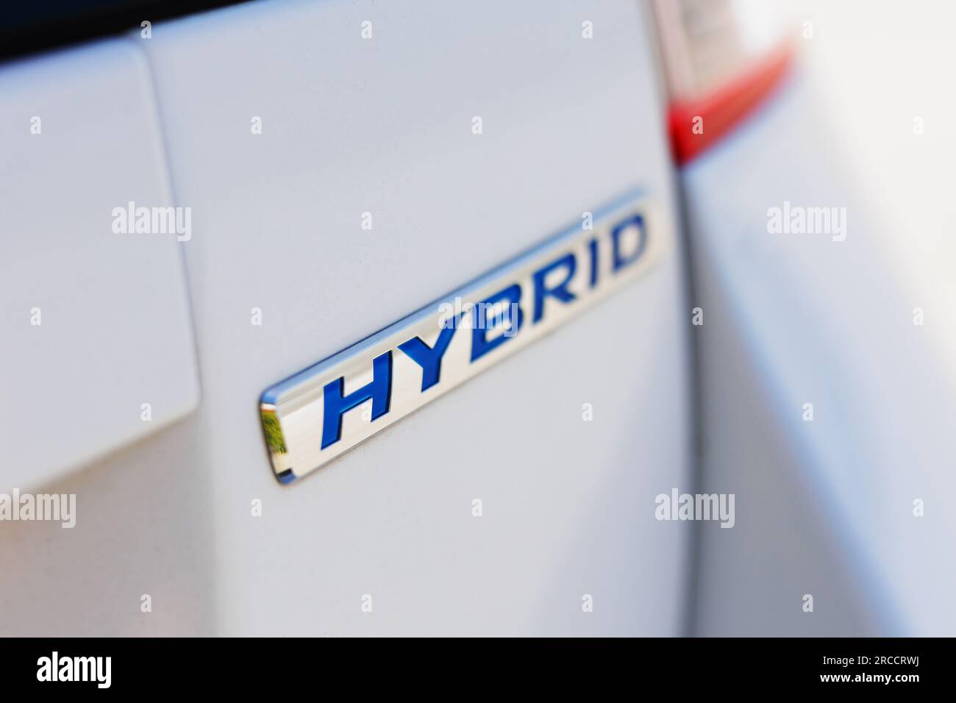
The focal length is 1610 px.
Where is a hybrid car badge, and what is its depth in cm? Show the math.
Pixel: (454, 337)
Edge pixels: (268, 445), (660, 216)
Span in pixels = √((660 − 268)² + (445 − 216)²) = 454 px
True span ≈ 11.0 cm
Distance from the camera = focal length × true span / span in pixels = 1610 × 11.0 / 454 = 39.0 cm
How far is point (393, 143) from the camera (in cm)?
37.3
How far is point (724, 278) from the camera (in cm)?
46.5
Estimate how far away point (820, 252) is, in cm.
48.6
